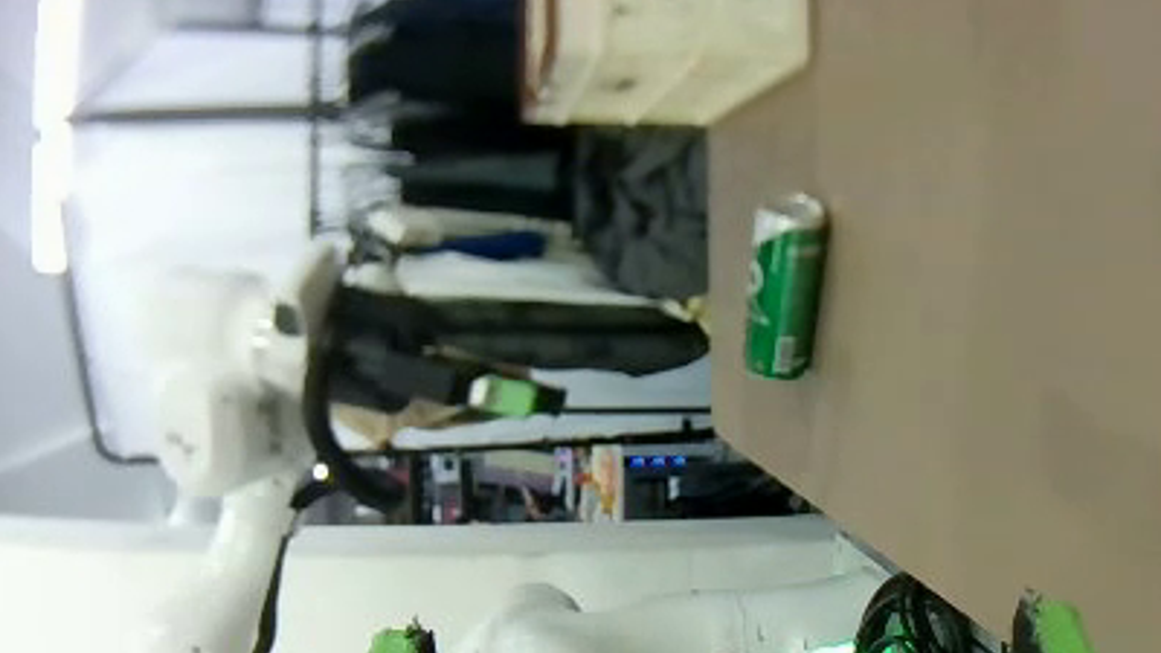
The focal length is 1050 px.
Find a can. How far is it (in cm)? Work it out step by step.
Pixel: (793, 222)
Edge pixels: (775, 379), (793, 197)
Apparent span = √((793 − 775)² + (379 − 197)²) = 183 px
Physical span ≈ 14.2 cm
Distance = focal length × physical span ÷ apparent span = 1050 × 14.2 ÷ 183 = 81.5 cm
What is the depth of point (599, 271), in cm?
212.5
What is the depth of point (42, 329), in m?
2.33
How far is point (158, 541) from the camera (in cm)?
170.8
